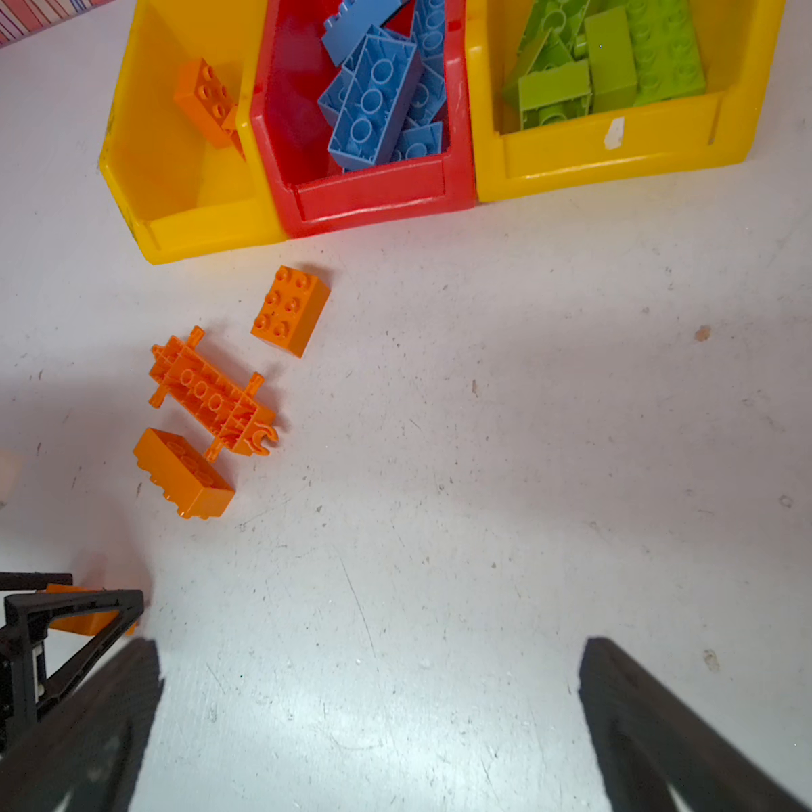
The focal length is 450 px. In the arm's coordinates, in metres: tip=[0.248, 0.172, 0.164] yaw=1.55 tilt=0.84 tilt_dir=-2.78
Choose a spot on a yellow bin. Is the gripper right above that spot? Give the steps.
Yellow bin: at (685, 133)
Where the gripper would land: (475, 598)
Offset right in the picture: about 0.115 m
Offset up in the picture: about 0.190 m
Picture right, in the arm's axes = (cos(yaw), sin(yaw)) = (cos(1.55), sin(1.55)) = (0.021, 1.000)
Picture up, in the arm's axes = (-sin(yaw), cos(yaw)) = (-1.000, 0.021)
Move = offset right * picture right + offset up * picture up = 0.115 * (0.021, 1.000) + 0.190 * (-1.000, 0.021) = (-0.188, 0.119) m
Target = tip + move = (0.248, 0.172) + (-0.188, 0.119) = (0.060, 0.291) m
Length of the move = sqrt((-0.188)^2 + 0.119^2) = 0.222 m
Lined up (within 0.02 m)? 0.222 >= 0.02, so no
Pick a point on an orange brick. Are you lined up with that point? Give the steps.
Orange brick: at (297, 297)
Where the gripper would land: (475, 598)
Offset right in the picture: about -0.097 m
Offset up in the picture: about 0.168 m
Picture right, in the arm's axes = (cos(yaw), sin(yaw)) = (cos(1.55), sin(1.55)) = (0.021, 1.000)
Picture up, in the arm's axes = (-sin(yaw), cos(yaw)) = (-1.000, 0.021)
Move = offset right * picture right + offset up * picture up = -0.097 * (0.021, 1.000) + 0.168 * (-1.000, 0.021) = (-0.170, -0.093) m
Target = tip + move = (0.248, 0.172) + (-0.170, -0.093) = (0.078, 0.079) m
Length of the move = sqrt((-0.170)^2 + (-0.093)^2) = 0.194 m
Lined up (within 0.02 m)? 0.194 >= 0.02, so no
